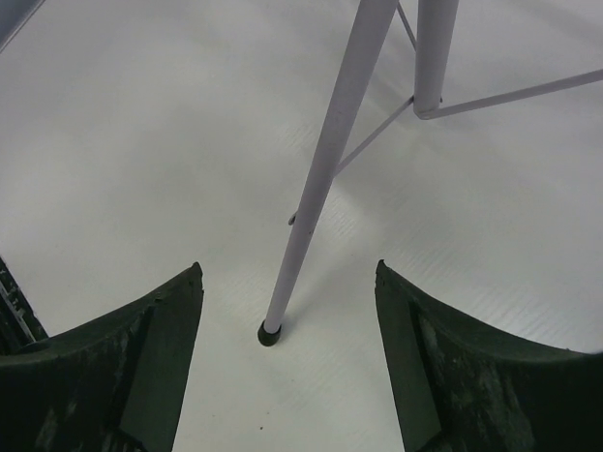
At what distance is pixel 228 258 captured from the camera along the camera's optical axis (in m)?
0.368

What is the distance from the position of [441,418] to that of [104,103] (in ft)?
1.563

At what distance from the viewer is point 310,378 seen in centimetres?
33.2

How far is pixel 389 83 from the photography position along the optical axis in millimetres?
349

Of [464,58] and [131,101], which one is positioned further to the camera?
[131,101]

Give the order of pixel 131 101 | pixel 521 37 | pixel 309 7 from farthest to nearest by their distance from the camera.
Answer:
1. pixel 131 101
2. pixel 309 7
3. pixel 521 37

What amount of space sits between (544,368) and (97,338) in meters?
0.083

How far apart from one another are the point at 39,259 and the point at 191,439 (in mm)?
266

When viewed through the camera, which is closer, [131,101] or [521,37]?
[521,37]

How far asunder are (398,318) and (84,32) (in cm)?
52.4

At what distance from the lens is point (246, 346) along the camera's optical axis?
0.351m

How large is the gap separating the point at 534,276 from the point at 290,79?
280mm

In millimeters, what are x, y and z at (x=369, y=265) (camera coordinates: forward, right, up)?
(332, 59, -35)

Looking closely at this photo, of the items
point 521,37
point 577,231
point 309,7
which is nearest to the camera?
point 577,231

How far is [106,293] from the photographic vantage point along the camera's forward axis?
40.0cm

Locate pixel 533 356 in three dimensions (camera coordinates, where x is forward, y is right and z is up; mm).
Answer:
(63, 39, -22)

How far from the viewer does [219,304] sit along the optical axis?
0.364m

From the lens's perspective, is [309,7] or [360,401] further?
[309,7]

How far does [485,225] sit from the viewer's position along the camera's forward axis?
311mm

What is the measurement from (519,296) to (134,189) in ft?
1.254

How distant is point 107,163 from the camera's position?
0.423 m

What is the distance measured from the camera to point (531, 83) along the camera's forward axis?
1.037 feet

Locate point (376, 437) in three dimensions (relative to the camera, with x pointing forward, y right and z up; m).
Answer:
(0.311, 0.062, -0.175)
